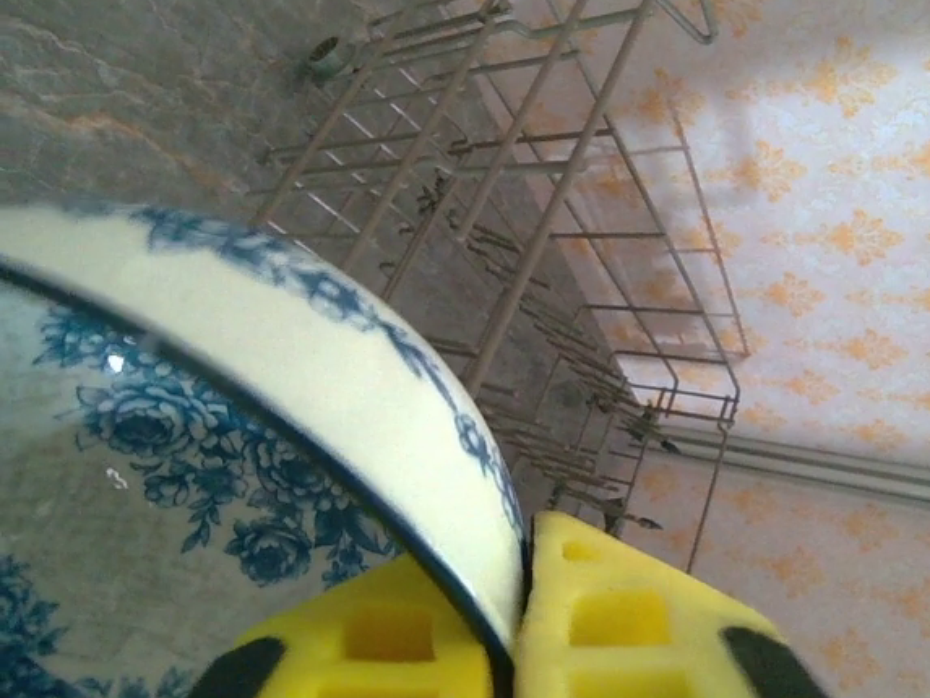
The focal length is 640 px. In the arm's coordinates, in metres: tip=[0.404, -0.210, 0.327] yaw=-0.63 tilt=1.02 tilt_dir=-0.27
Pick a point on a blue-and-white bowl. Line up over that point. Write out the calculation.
Blue-and-white bowl: pixel (197, 422)
Going straight down, the gripper lands at: (276, 481)
Error right in the picture ≈ -0.007 m
Error up in the picture ≈ 0.012 m
Picture right, in the arm's axes = (cos(yaw), sin(yaw)) = (cos(-0.63), sin(-0.63)) = (0.808, -0.589)
Picture up, in the arm's axes = (-sin(yaw), cos(yaw)) = (0.589, 0.808)
Move = error right * picture right + error up * picture up = -0.007 * (0.808, -0.589) + 0.012 * (0.589, 0.808) = (0.001, 0.014) m
New position = tip + move = (0.404, -0.210) + (0.001, 0.014) = (0.405, -0.196) m
Length of the move = sqrt(0.001^2 + 0.014^2) = 0.014 m
Lined up already (within 0.02 m)? 0.014 < 0.02, so yes
